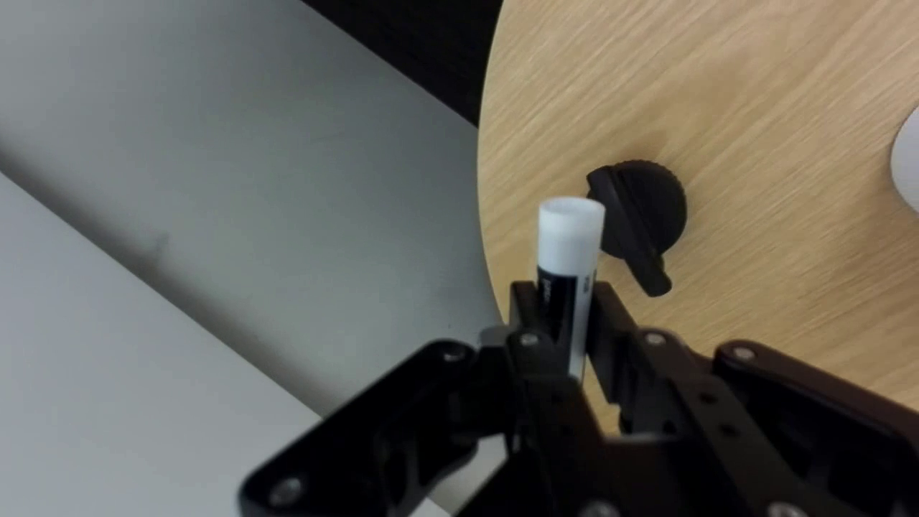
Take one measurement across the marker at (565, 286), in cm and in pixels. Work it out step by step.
Physical size ≈ 1.6 cm
Edges: (537, 282), (591, 290)
Apparent size = √((591 - 537)² + (290 - 282)²) = 55 px
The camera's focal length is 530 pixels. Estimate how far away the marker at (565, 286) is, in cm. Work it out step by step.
Distance = focal length · physical size / apparent size = 530 · 1.6 / 55 = 15.4 cm
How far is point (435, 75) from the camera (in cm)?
112.6
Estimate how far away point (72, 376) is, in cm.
32.4
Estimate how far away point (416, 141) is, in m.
0.866
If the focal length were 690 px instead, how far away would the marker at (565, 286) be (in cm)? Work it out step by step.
Distance = focal length · physical size / apparent size = 690 · 1.6 / 55 = 20.1 cm
